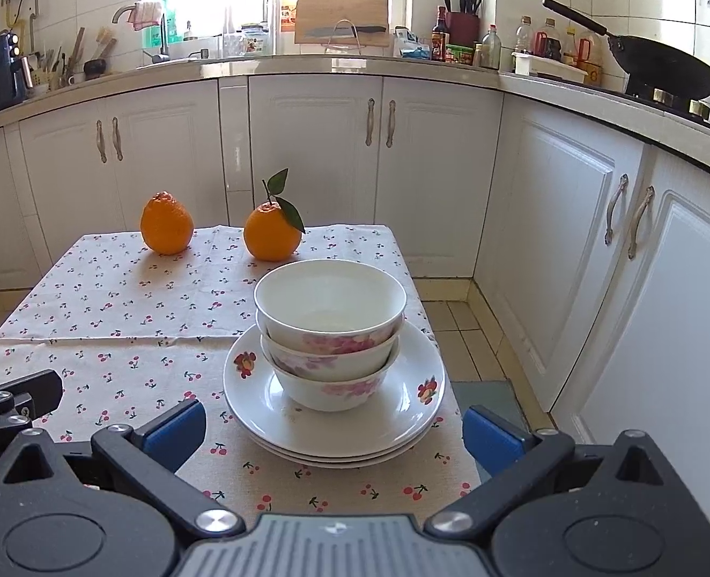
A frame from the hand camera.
> From the camera's viewpoint, is the spot at x=382, y=119 closer in than the spot at x=578, y=303? Yes or no?
No
> Compute the depth of the spot at x=210, y=103 in camera coordinates. A rough figure will do.
About 102 cm
> Find the distance between the spot at x=382, y=119 and the spot at x=406, y=347. A rough figure will do.
About 92 cm
> Along the viewing direction, how far away is the spot at x=34, y=191? A rough figure will do.
About 105 cm
> What's the distance between the spot at x=268, y=233 and the spot at x=578, y=303? A rough figure will do.
About 67 cm
> Now determine: the spot at x=406, y=347 or the spot at x=268, y=233, which is farther from the camera?
The spot at x=268, y=233
> Compute the depth of the spot at x=463, y=35 in camera coordinates. A rough figure will do.
About 127 cm
